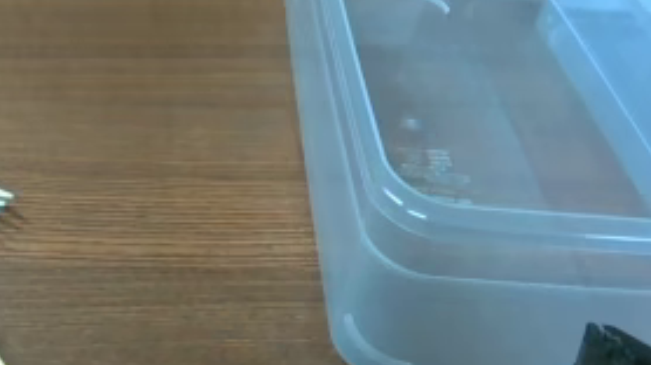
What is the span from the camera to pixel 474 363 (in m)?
0.282

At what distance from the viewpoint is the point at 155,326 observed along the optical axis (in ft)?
0.938

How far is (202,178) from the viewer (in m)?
0.344

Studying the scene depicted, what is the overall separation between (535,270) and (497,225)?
0.028m

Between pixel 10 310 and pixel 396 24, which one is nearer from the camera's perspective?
pixel 10 310

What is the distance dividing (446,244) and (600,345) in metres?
0.127

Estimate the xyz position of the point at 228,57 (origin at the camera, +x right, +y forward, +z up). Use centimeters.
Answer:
(-5.4, 41.4, 6.9)

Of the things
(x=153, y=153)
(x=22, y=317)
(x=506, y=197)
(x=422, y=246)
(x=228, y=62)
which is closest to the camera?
(x=422, y=246)

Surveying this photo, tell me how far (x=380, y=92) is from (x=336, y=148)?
0.143 meters

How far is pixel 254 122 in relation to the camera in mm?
379

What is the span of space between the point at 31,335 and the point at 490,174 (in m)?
0.226

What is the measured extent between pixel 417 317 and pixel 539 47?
0.782 ft

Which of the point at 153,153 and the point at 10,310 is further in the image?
the point at 153,153

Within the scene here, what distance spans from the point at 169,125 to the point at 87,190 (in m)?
0.058

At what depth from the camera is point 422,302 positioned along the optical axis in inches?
9.88

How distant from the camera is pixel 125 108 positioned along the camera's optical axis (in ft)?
1.207

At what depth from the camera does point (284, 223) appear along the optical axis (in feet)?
1.101

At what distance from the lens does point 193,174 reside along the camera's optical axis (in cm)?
34.5

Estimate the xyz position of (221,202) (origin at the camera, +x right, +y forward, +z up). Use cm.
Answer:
(-4.7, 33.7, -0.9)

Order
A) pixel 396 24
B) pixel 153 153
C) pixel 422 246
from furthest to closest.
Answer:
pixel 396 24, pixel 153 153, pixel 422 246

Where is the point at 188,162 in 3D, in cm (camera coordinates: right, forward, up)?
(-6.4, 35.0, 0.9)

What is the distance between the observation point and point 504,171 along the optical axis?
1.276 feet
